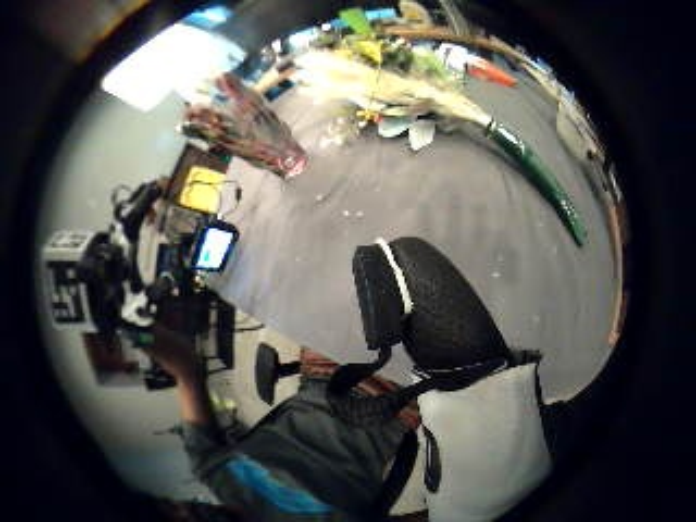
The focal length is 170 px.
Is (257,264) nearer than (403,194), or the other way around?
(403,194)

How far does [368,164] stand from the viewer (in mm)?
217

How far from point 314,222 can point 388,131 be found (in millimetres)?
184

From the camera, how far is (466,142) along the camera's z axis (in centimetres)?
14.5

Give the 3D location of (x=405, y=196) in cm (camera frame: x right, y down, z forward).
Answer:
(8.6, -9.4, 18.8)

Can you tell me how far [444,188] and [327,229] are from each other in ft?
0.545

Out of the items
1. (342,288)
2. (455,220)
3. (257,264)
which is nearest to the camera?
(455,220)

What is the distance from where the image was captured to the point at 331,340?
221 millimetres

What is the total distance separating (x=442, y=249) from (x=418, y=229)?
35 millimetres

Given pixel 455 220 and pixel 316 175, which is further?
pixel 316 175

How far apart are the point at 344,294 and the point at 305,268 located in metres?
0.078

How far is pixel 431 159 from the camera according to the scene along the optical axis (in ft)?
0.565

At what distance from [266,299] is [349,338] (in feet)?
0.580

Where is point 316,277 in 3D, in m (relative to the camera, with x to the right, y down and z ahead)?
(-0.029, 0.007, 0.245)

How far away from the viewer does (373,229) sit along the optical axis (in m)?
0.207

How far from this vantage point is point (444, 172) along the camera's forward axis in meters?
0.164

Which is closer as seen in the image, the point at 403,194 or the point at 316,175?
the point at 403,194

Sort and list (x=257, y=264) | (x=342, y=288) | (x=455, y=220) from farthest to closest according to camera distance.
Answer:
(x=257, y=264), (x=342, y=288), (x=455, y=220)

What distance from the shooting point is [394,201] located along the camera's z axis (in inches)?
7.68

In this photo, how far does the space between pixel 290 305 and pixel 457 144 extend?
34.4 centimetres

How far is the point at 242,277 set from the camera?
34.5 cm

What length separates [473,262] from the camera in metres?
0.145

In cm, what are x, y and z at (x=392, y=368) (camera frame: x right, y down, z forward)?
(6.6, 11.3, 17.5)
